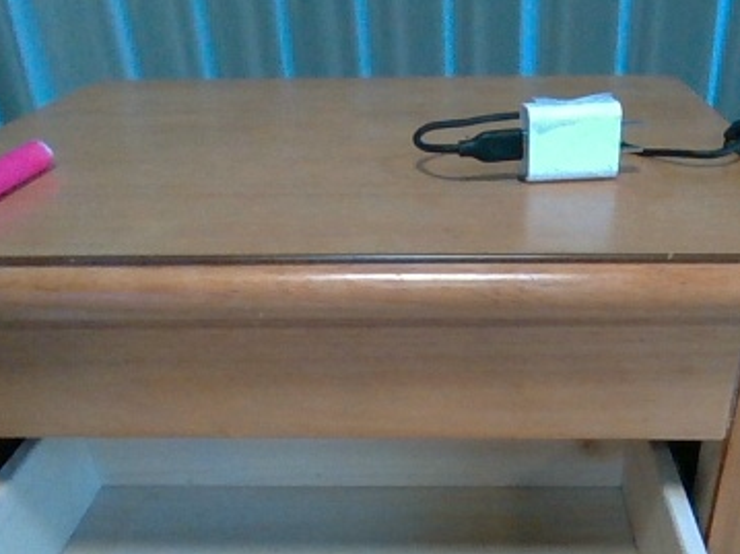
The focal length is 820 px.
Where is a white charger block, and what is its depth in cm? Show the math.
Pixel: (572, 134)
Opposite edges: (527, 139), (619, 135)
Span in pixels = sqrt((619 - 527)^2 + (139 - 135)^2) = 92 px
Actual span: about 4.5 cm
Distance = focal length * actual span / span in pixels = 820 * 4.5 / 92 = 40.1 cm
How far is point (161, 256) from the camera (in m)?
0.332
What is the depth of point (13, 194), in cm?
40.4
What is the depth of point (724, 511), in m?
0.391
